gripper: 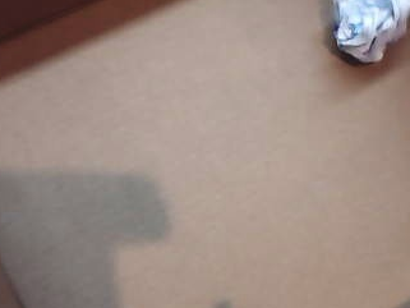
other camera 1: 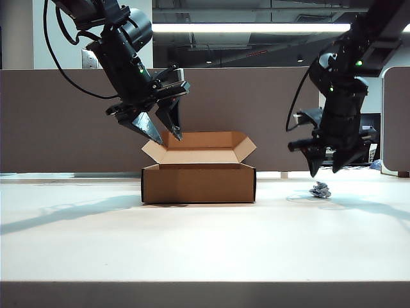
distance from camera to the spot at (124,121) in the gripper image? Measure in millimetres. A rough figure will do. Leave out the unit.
239
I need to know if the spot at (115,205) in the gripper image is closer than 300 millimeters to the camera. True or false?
True.
